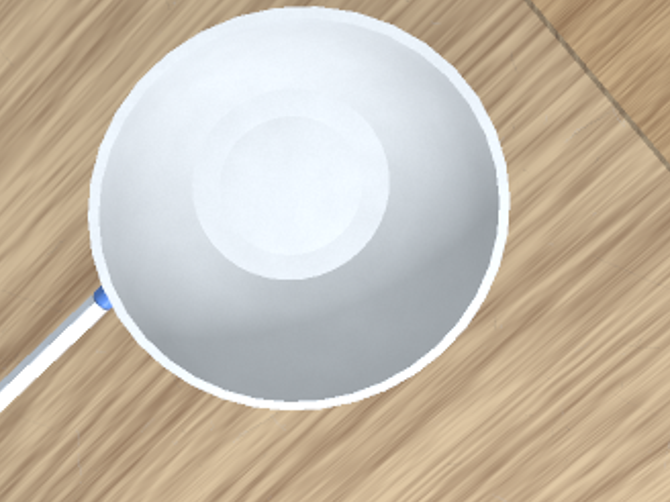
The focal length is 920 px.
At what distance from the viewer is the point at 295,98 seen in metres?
0.29

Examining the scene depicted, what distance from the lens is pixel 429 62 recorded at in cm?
25.2

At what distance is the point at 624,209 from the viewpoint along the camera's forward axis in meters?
0.32

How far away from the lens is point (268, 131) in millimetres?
294

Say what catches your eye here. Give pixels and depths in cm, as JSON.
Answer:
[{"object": "bowl", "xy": [299, 209], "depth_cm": 30.4}, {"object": "pencil", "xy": [15, 382], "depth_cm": 30.9}]

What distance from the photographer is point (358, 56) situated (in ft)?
0.90

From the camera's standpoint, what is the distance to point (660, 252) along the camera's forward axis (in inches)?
12.93

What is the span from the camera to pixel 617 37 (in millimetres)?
1086
